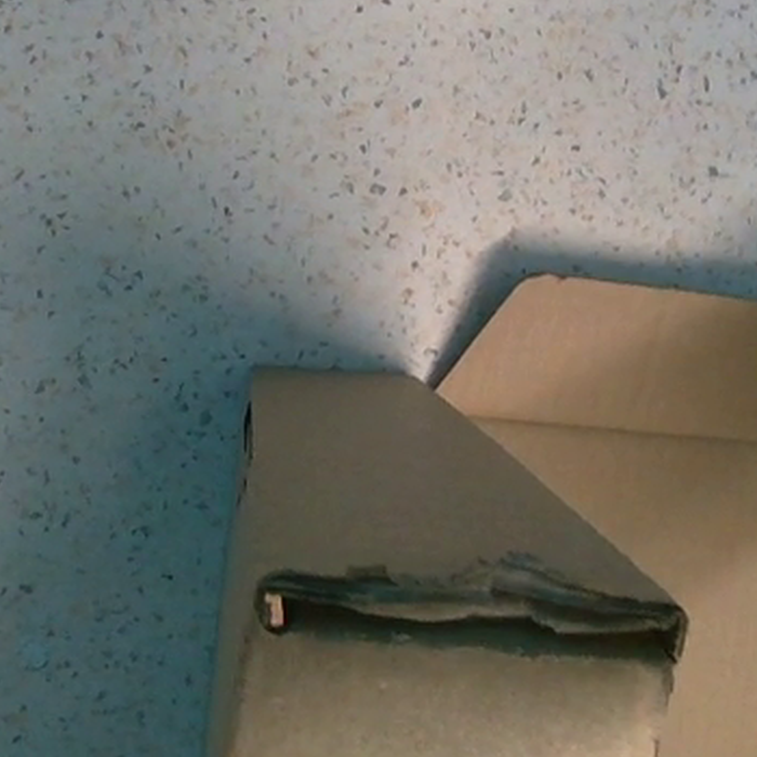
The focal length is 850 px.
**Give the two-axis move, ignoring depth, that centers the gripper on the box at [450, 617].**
0.9 centimetres right, 0.5 centimetres down

